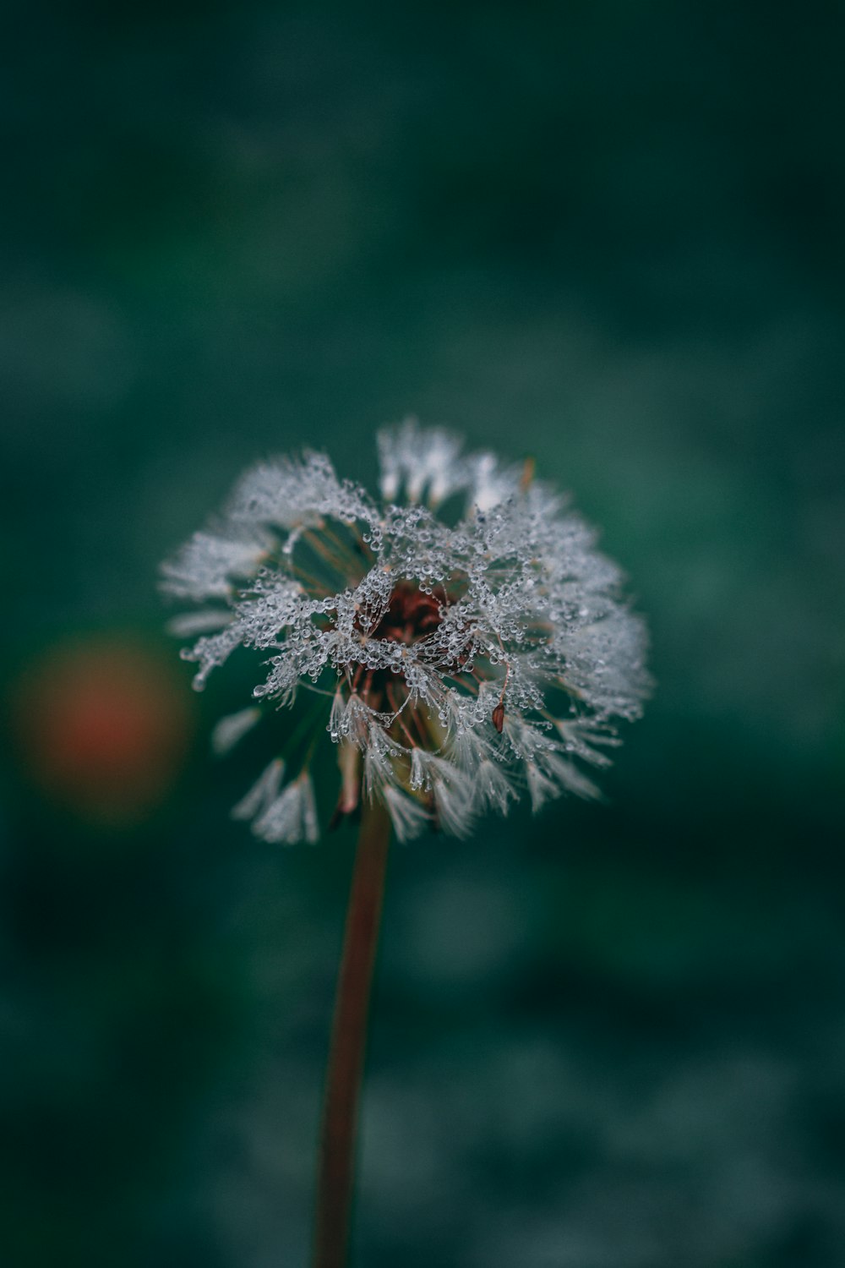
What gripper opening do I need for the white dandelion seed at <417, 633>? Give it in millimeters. 40 mm
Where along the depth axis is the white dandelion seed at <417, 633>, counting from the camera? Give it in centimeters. 9.1 cm
